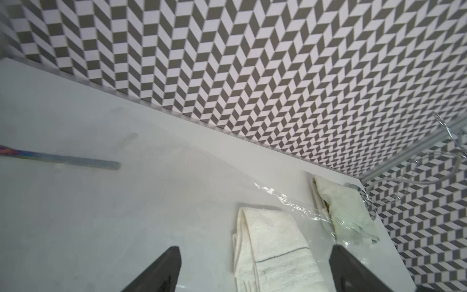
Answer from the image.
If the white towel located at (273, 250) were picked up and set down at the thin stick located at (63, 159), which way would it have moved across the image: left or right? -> left
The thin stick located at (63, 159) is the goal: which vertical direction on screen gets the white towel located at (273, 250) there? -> up
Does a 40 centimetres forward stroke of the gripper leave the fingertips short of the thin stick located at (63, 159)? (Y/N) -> N
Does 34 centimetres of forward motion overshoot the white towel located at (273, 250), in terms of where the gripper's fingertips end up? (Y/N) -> Y
